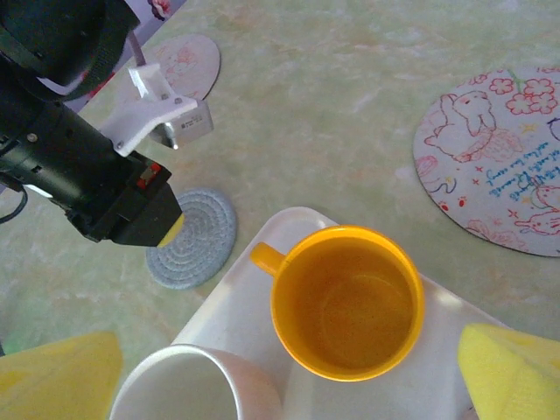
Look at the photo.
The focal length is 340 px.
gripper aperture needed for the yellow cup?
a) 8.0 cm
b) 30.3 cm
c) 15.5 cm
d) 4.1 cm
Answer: a
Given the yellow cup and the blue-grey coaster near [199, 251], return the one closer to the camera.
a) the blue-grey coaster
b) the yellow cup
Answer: b
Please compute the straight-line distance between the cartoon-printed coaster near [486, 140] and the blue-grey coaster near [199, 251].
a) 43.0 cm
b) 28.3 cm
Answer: b
